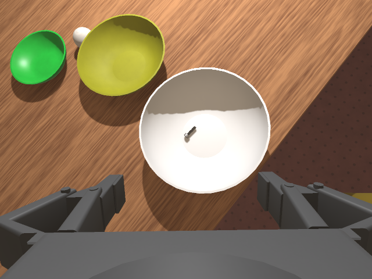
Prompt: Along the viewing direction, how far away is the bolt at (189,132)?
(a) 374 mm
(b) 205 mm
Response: (a) 374 mm

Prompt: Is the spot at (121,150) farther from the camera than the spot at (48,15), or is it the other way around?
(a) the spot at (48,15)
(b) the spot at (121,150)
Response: (a) the spot at (48,15)

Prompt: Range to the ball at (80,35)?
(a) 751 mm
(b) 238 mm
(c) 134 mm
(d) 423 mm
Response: (d) 423 mm

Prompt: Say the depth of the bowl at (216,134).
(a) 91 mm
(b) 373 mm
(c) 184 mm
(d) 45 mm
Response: (b) 373 mm

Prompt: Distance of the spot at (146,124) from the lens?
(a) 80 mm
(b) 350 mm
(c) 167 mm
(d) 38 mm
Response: (b) 350 mm

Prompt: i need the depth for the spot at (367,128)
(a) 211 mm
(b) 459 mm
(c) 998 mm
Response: (c) 998 mm

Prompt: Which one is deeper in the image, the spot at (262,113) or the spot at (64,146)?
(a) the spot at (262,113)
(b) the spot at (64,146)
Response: (b) the spot at (64,146)

